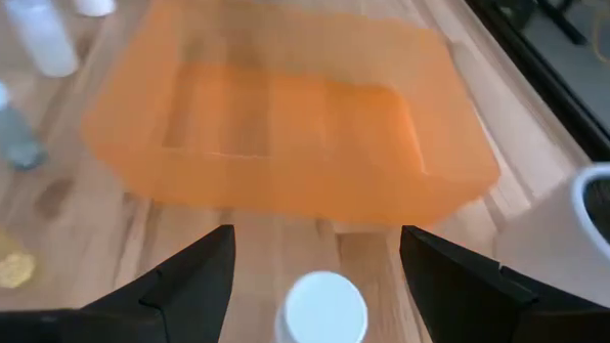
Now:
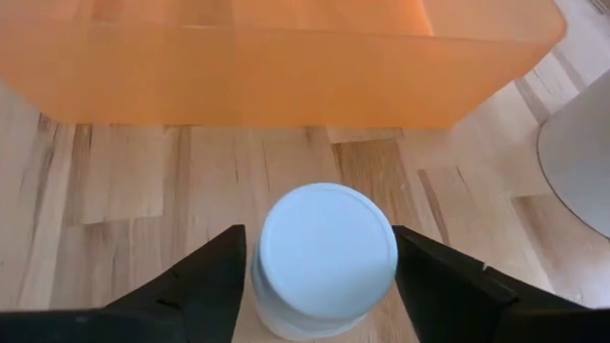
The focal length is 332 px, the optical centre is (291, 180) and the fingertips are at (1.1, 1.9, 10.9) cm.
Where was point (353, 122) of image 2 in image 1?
[353, 218]
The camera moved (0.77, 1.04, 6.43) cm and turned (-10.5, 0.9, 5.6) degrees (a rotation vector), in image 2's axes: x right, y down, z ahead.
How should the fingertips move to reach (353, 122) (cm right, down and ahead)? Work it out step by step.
In image 1: (353, 218)
Lens distortion: small
Corrected for the turn = (353, 218) rotated by (10.5, -0.9, -5.6) degrees = (348, 151)
Parallax in y = 151 - 122 = 29 px
Pixels from centre = 151 - 180 = -29 px
Depth = (focal length * move down - pixels from centre * move ahead) / parallax = (332 * 1.04 - (-29) * 6.43) / 29 = (345.28 - (-186.47)) / 29 = 531.75 / 29 = 18.3 cm
Right of the camera = (x - centre x) * depth / focal length = (353 - 291) * 18.3 / 332 = 3.4 cm
Down from the camera = (y - centre y) * depth / focal length = (122 - 180) * 18.3 / 332 = -3.2 cm
Offset = (right, down, depth) - fingertips = (3.4, -3.2, 18.3) - (1.1, 1.9, 10.9) = (2.3, -5.1, 7.4) cm
Between the fingers? no
